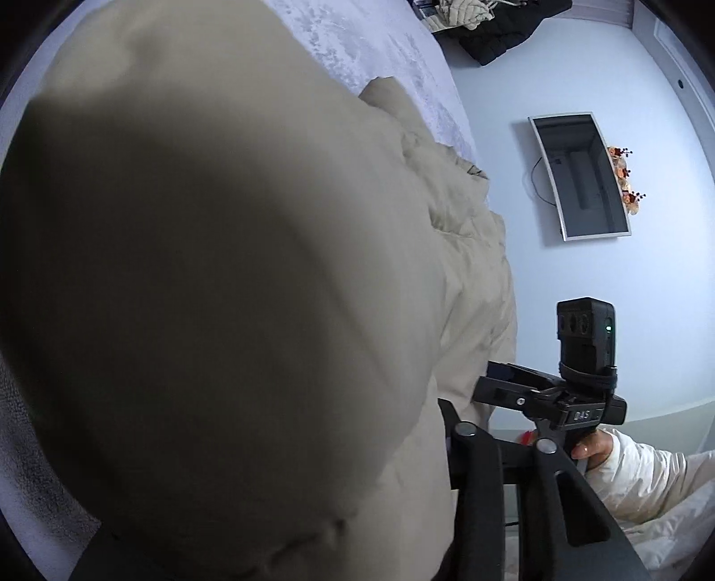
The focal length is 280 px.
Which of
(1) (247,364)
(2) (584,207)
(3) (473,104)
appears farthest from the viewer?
(3) (473,104)

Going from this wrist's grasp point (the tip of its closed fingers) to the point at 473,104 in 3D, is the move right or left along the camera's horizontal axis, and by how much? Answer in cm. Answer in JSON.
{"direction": "right", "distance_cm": 67.8}

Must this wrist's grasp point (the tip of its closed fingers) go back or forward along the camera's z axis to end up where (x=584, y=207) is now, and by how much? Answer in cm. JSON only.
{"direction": "forward", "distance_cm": 84.0}

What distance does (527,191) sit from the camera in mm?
1170

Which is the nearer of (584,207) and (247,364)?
(247,364)

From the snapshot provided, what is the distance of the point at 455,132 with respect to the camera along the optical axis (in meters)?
0.579

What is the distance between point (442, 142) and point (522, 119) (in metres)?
1.234

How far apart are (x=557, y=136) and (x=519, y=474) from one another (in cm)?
162.4

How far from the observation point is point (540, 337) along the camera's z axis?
121.4cm

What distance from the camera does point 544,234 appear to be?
115.1cm

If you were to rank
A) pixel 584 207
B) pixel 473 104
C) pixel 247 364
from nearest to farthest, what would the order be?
1. pixel 247 364
2. pixel 584 207
3. pixel 473 104

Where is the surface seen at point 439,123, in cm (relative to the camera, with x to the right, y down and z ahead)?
(16.8, -37.7, 47.5)

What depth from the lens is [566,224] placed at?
1.041 metres

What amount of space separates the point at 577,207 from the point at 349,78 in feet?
4.478

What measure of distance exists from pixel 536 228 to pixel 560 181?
292 millimetres

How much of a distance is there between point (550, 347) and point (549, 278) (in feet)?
1.185

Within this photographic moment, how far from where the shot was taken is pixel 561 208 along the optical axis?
3.412ft

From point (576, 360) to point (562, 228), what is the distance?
1271mm

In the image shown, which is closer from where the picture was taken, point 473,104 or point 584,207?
point 584,207

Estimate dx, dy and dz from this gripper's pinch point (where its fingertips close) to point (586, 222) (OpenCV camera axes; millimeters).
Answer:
(1120, -430, 850)

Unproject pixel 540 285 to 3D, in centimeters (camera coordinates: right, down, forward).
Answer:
(92.1, -8.9, 119.3)

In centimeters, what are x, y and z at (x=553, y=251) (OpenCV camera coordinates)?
(98.5, -26.1, 113.5)

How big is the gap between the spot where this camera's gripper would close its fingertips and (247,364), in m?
0.090

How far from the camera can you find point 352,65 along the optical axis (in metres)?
0.217

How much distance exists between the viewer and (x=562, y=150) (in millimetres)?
971

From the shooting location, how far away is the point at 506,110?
1142mm
